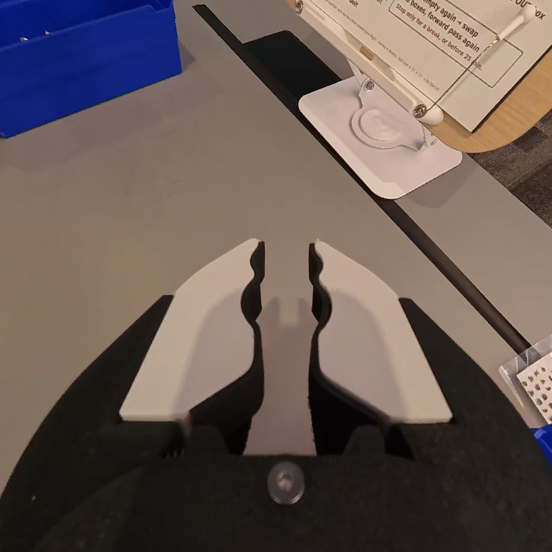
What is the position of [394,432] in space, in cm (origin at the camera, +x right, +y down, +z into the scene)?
(2.4, 3.1, 6.1)

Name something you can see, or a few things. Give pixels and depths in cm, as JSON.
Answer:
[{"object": "grey table", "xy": [99, 198], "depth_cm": 39.1}]

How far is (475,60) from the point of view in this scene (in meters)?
0.243

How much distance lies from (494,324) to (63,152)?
579 millimetres

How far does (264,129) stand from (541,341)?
442 mm

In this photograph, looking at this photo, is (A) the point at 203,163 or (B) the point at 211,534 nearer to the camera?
(B) the point at 211,534

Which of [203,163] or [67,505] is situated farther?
[203,163]

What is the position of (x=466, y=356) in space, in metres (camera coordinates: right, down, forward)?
(0.047, 0.019, 0.074)

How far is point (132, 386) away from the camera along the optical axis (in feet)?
0.226

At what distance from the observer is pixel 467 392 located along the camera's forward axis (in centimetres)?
6.6

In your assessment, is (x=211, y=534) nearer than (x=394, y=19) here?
Yes

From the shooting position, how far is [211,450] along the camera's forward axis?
0.188 ft

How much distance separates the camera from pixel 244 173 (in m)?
0.415

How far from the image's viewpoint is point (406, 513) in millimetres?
46

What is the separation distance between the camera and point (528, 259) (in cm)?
37.8

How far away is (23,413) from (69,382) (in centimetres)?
4.2

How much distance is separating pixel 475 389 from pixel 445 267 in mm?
348

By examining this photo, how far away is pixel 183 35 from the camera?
525 mm
